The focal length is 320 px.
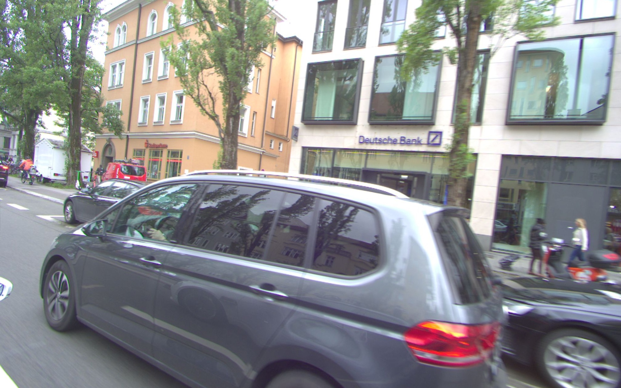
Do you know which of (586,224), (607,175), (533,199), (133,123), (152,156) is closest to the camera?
(586,224)

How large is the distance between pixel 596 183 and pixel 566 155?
1.40 meters

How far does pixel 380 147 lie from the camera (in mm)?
15542

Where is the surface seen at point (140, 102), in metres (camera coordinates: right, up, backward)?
(-15.56, 8.77, -29.03)

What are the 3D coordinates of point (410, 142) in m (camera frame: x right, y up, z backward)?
(4.58, 2.67, -14.82)

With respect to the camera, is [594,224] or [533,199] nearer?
[594,224]

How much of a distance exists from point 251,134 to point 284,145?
28.1ft

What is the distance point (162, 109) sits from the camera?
89.3ft

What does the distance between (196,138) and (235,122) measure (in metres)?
12.6

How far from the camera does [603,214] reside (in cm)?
1173

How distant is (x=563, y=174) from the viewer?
1235 centimetres

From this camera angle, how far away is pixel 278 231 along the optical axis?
296 centimetres

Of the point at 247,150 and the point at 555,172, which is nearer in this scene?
the point at 555,172

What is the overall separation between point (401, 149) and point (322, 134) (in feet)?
14.1

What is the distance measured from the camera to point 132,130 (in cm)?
2977

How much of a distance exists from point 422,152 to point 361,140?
3.00 metres

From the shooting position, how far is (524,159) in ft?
42.4

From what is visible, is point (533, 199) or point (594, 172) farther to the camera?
point (533, 199)

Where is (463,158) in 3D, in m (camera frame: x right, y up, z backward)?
(3.96, 1.12, -8.37)

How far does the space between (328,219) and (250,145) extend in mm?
27614

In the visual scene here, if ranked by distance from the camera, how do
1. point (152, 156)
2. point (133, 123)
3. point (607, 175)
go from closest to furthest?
point (607, 175) → point (152, 156) → point (133, 123)

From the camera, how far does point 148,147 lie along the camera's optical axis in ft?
91.5

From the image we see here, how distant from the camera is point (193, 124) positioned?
24.2 meters
